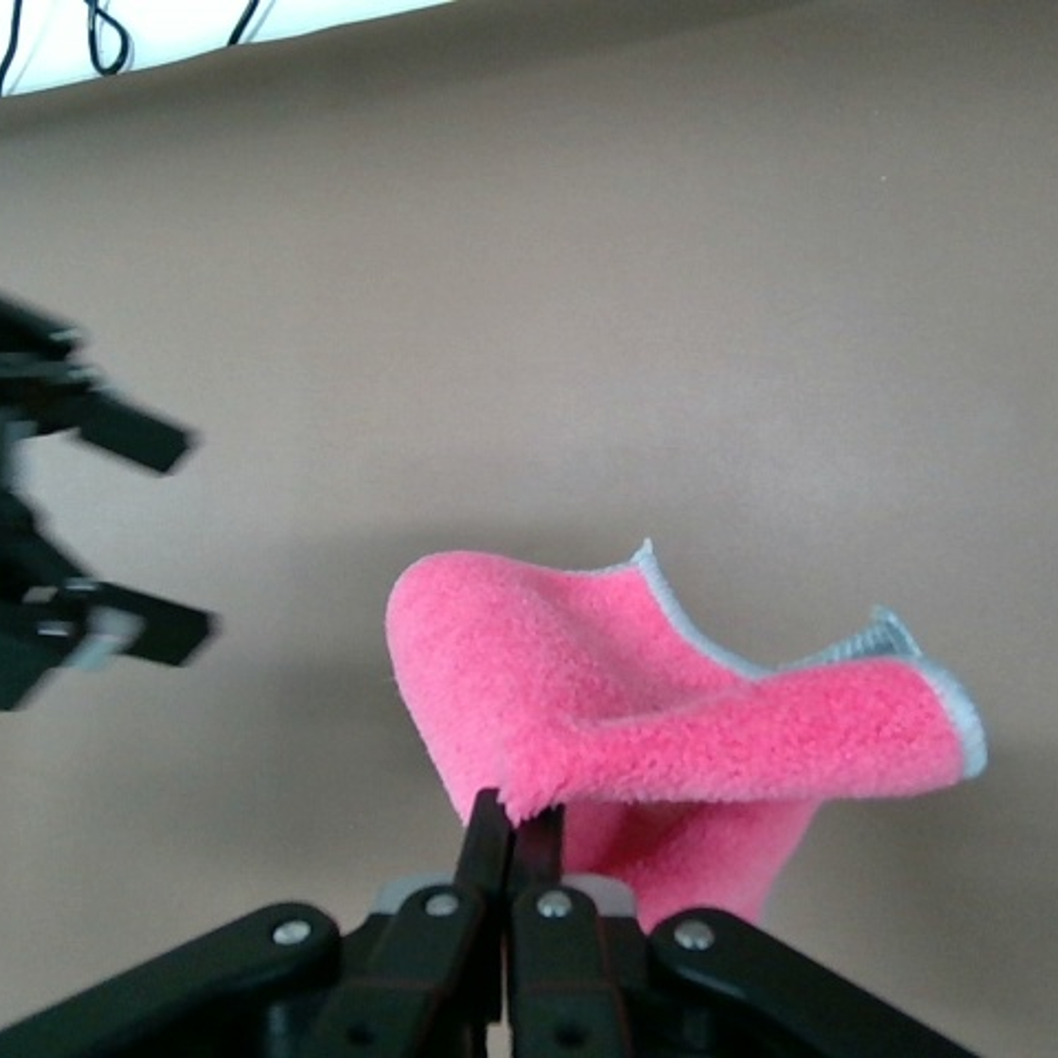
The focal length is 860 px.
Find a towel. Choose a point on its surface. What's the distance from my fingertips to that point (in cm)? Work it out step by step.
Where the fingertips would meet: at (524, 842), depth ≈ 16.4 cm
Towel: at (567, 688), depth ≈ 17.4 cm
Forward = object depth − fingertip depth = 17.4 − 16.4 = 1.0 cm
Right of the fingertips ≈ 0.8 cm
Down from the fingertips ≈ -2.8 cm
Total distance = √(forward² + right² + down²) = √(1.0² + 0.8² + (-2.8)²) = 3.1 cm
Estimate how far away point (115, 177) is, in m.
0.676
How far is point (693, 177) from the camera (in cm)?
51.5
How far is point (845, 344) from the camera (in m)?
0.477
